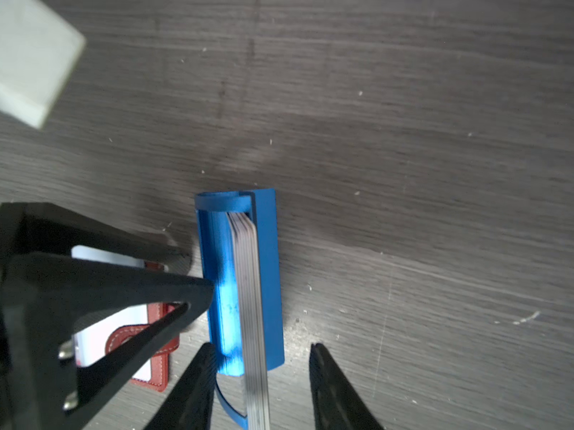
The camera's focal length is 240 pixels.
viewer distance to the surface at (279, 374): 0.156 m
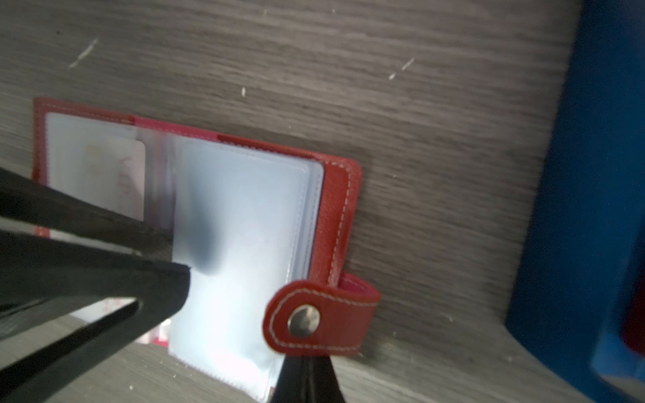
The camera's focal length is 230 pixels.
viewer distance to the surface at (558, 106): 0.067 m
